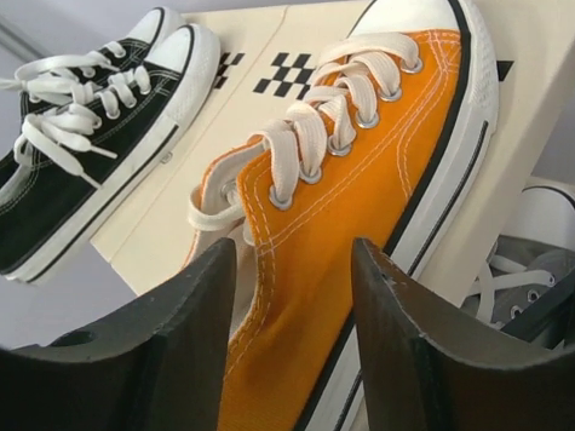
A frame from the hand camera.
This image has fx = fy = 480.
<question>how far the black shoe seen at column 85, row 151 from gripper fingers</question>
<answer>25.1 centimetres</answer>
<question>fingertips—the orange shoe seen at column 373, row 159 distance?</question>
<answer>5.0 centimetres</answer>
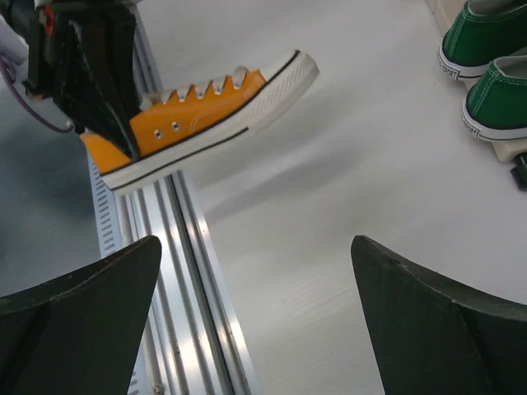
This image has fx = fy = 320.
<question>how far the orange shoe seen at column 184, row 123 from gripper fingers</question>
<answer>17.7 centimetres</answer>
